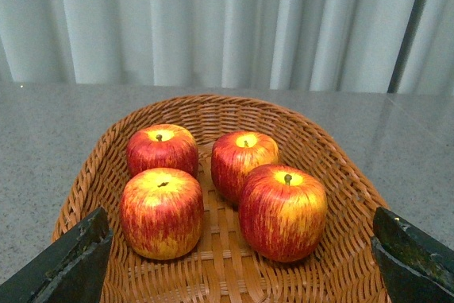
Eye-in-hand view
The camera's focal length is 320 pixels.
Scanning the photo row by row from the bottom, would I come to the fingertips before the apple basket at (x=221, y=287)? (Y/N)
N
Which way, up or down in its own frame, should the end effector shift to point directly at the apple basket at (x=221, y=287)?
down
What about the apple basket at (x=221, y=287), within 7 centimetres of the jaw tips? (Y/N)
N
